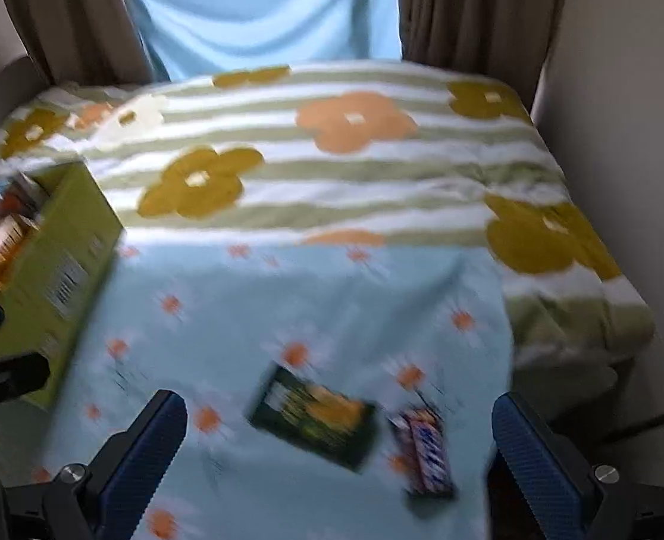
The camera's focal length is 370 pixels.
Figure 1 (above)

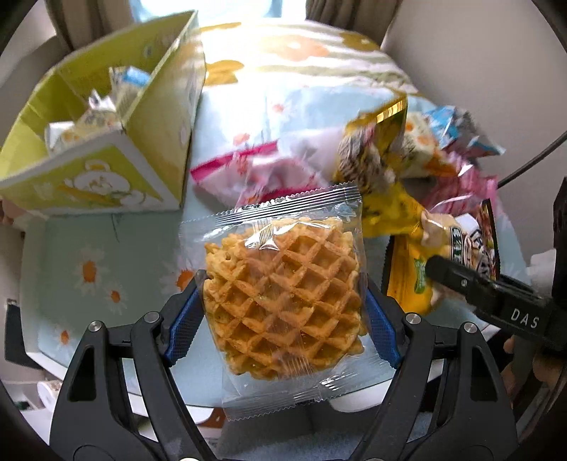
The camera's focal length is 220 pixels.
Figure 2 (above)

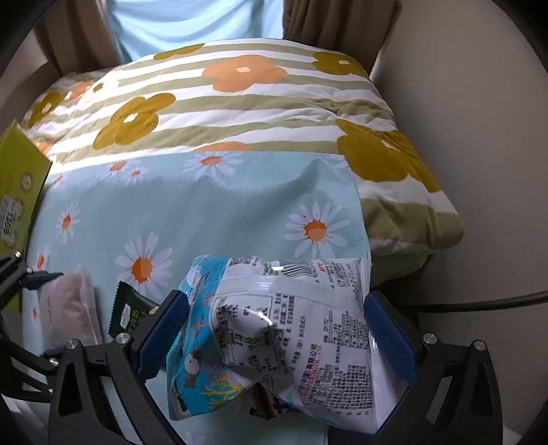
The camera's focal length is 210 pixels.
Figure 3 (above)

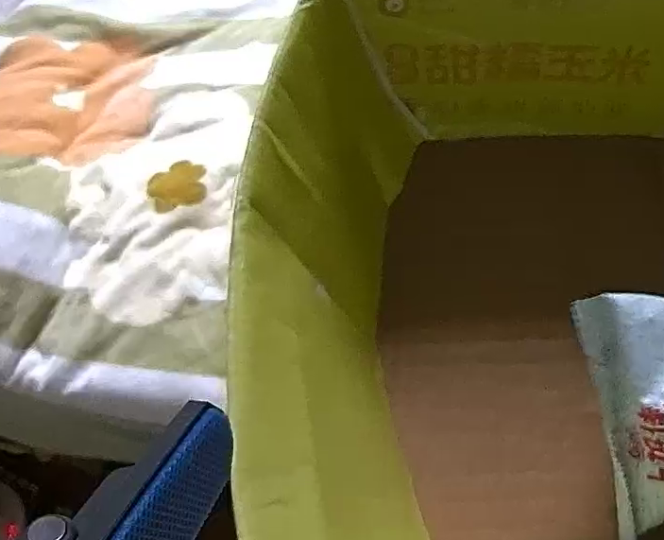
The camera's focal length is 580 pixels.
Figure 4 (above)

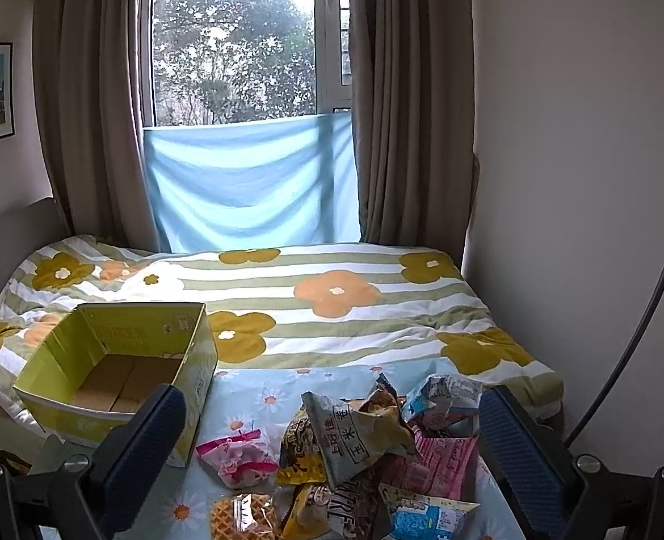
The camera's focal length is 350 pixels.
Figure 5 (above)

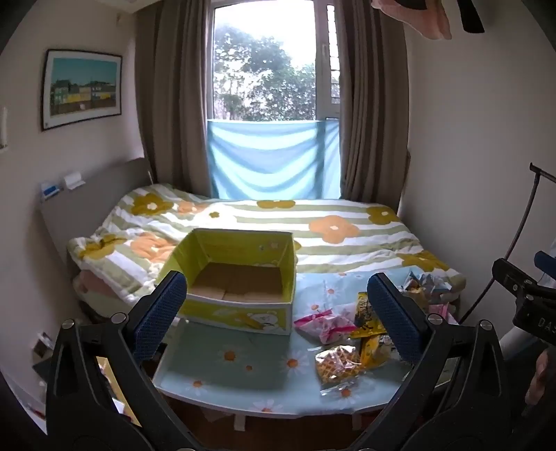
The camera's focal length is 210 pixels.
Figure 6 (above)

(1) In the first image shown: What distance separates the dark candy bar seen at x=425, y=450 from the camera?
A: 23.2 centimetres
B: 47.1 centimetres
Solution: A
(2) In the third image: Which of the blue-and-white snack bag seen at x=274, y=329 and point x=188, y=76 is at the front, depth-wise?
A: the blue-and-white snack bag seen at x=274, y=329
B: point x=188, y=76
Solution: A
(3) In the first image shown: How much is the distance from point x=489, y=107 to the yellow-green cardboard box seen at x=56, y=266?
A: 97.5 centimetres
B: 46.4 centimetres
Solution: A
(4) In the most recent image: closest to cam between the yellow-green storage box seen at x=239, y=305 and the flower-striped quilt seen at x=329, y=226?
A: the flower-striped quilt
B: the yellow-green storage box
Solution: B
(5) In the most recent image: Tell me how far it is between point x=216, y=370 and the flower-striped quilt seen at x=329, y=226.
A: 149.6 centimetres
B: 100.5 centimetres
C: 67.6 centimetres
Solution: B
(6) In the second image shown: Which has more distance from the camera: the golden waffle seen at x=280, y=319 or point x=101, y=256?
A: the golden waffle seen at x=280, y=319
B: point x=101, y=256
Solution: B
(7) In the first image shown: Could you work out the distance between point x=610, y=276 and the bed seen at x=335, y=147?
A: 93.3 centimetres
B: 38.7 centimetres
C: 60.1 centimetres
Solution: C
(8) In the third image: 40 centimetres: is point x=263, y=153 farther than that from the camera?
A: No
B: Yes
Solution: A
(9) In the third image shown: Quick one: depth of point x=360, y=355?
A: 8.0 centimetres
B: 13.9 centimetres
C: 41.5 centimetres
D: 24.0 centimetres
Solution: A
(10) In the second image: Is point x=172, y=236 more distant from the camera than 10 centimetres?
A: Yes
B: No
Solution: A
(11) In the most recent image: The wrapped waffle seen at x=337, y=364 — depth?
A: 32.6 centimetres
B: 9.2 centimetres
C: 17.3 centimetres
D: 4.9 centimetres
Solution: A
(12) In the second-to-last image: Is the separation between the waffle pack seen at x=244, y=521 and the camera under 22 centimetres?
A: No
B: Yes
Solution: A
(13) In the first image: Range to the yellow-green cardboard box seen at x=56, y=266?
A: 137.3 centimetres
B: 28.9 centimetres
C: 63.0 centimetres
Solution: B
